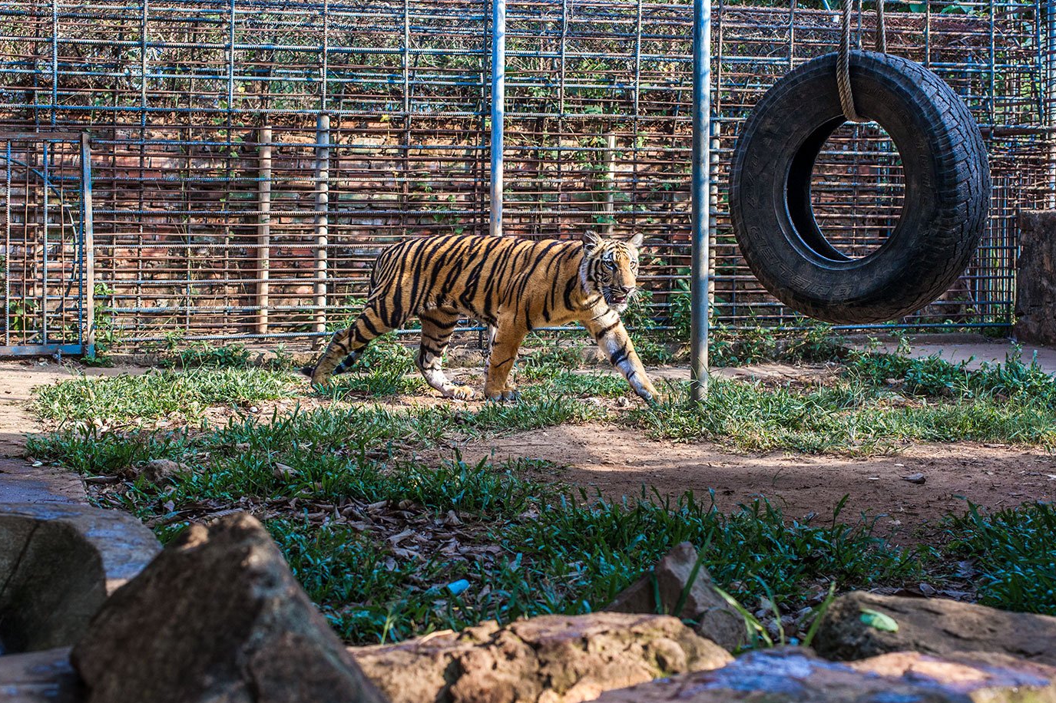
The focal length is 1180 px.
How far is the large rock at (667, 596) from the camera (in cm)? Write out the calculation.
Edges: (659, 560), (736, 650)
True size ≈ 29.1 cm
Size in the image = √((736 − 659)² + (650 − 560)²) = 118 px
Distance from the camera = focal length × true size ÷ size in the image = 1180 × 29.1 ÷ 118 = 291.0 cm
